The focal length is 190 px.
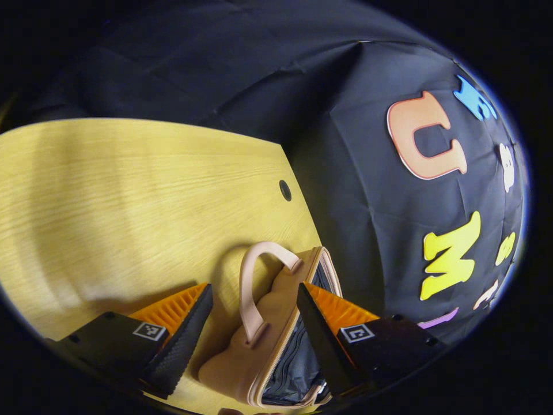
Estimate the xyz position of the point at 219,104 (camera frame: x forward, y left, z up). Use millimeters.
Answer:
(441, 160, 349)

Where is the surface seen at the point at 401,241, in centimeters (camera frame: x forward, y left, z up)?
(43.9, -37.0, -11.1)

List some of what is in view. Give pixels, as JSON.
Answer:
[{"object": "pink shell", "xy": [239, 358]}, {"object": "table", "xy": [124, 196]}]

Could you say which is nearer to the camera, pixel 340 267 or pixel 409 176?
pixel 409 176

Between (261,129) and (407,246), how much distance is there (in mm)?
589

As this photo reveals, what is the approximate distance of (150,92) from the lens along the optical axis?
0.930 feet

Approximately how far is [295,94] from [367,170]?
0.30 meters

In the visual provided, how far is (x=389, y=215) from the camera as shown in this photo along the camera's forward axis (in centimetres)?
44.0

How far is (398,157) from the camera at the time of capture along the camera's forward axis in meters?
0.39

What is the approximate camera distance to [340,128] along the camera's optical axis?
1.358 feet

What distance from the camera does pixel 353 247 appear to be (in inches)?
19.48

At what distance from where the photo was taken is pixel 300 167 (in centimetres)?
49.0

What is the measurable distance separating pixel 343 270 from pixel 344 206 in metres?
0.24

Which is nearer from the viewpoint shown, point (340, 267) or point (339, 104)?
point (339, 104)

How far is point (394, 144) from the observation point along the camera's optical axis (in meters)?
0.38

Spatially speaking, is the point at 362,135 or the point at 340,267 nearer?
the point at 362,135

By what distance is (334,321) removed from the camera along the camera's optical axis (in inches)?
3.15

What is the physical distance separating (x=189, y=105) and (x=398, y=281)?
895 mm
